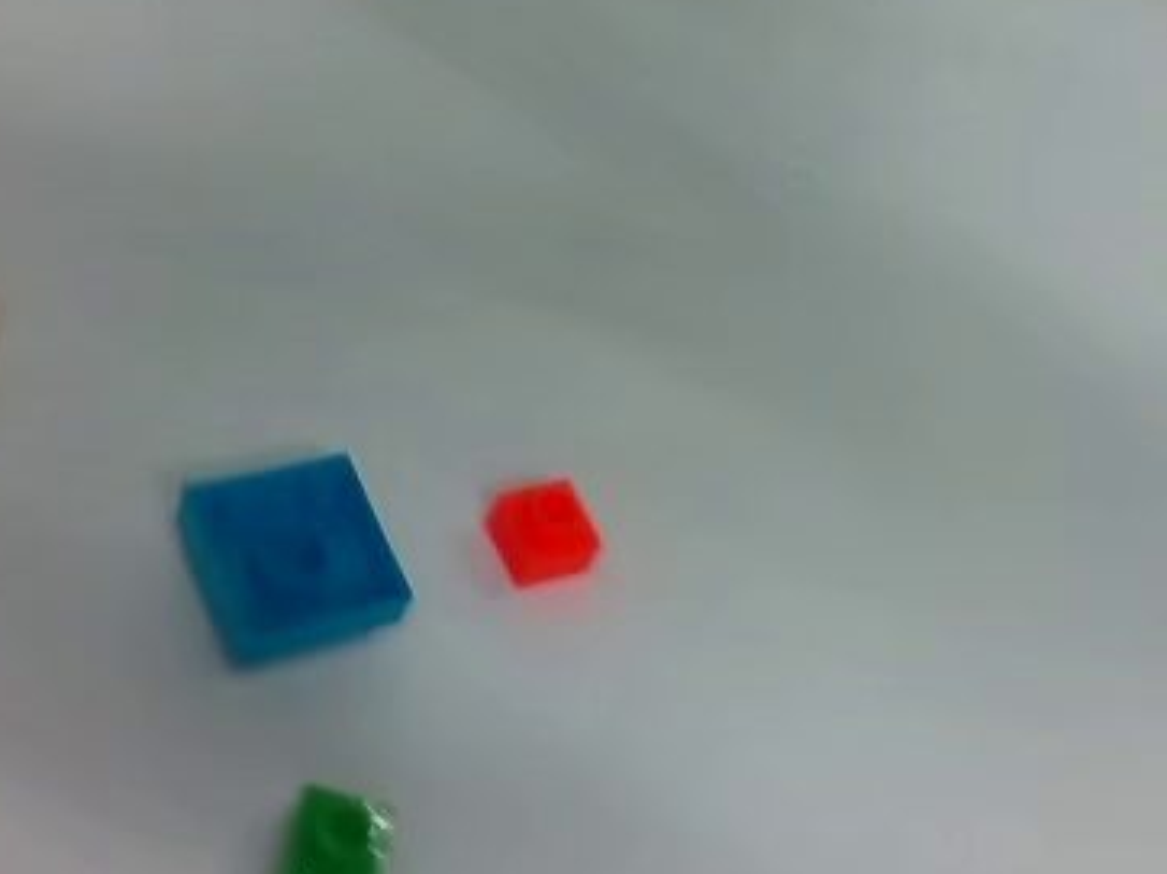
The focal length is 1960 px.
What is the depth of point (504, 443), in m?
0.381
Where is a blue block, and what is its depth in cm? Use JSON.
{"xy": [288, 553], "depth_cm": 33.9}
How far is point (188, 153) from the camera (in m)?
0.404
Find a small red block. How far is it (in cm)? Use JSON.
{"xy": [539, 527], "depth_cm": 36.0}
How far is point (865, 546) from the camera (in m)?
0.392
